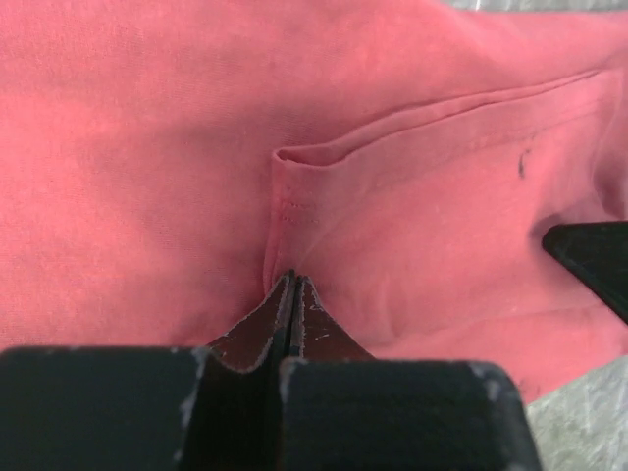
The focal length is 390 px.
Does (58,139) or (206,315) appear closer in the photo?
(58,139)

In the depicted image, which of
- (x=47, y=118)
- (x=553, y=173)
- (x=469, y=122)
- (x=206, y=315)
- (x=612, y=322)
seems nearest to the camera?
(x=47, y=118)

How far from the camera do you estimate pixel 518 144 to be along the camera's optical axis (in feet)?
0.589

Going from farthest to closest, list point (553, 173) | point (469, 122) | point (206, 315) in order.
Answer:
point (553, 173) > point (469, 122) > point (206, 315)

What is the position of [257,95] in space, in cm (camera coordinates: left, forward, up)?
(1.9, 13.6, 5.0)

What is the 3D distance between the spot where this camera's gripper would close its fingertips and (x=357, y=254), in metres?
0.028

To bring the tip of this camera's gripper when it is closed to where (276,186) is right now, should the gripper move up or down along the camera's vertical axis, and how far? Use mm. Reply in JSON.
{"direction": "up", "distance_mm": 37}

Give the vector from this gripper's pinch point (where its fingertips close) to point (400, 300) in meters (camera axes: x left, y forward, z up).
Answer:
(-0.044, 0.018, -0.010)

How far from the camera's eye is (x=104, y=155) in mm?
122

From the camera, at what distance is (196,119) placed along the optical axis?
13.0 cm

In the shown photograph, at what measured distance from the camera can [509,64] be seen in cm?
16.7

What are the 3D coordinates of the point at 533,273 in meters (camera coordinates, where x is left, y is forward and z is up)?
(-0.112, 0.193, -0.018)

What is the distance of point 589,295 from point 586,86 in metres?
0.111

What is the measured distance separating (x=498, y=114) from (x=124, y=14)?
0.151 m

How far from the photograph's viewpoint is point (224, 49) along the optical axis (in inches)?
5.03

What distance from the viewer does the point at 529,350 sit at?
211 millimetres

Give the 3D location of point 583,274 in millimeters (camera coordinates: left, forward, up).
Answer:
(-118, 166, -16)

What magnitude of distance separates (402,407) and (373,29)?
0.483 feet

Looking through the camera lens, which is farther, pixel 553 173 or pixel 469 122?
pixel 553 173

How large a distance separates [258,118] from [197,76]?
0.024 metres

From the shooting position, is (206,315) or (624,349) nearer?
(206,315)

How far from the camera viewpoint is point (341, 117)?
0.489 ft

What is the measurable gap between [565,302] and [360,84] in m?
0.164

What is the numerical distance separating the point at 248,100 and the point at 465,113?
92mm

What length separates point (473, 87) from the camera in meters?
0.165

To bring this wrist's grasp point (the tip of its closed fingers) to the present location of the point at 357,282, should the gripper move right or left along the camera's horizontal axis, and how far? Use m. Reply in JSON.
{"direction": "right", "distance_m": 0.025}

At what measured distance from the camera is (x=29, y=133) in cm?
11.4
